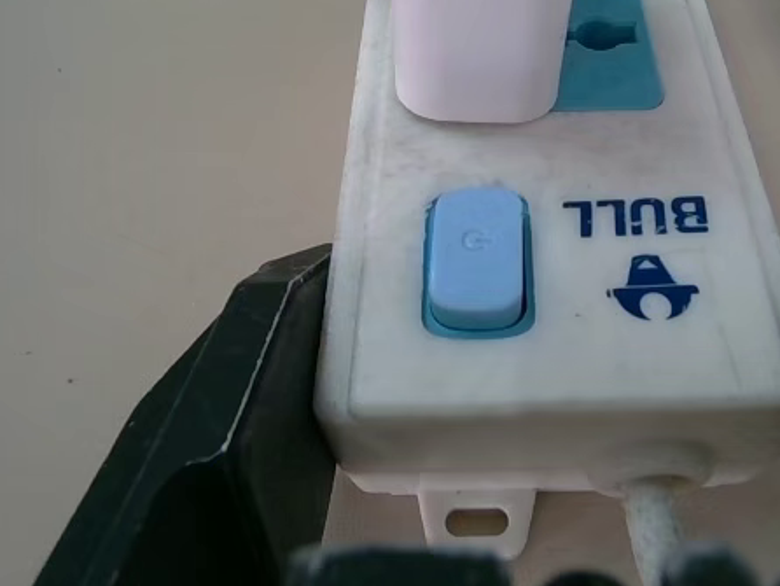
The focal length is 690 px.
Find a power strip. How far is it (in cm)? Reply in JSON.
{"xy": [661, 361], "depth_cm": 7.6}
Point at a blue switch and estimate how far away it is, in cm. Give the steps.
Location: (474, 244)
Endpoints: (427, 258), (523, 258)
Span in pixels = 523 - 427 = 96 px
Real span ≈ 1.1 cm
Distance from the camera = focal length × real span / span in pixels = 690 × 1.1 / 96 = 7.9 cm
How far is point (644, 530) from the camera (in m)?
0.08
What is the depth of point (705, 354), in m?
0.08
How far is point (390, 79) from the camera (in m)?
0.10
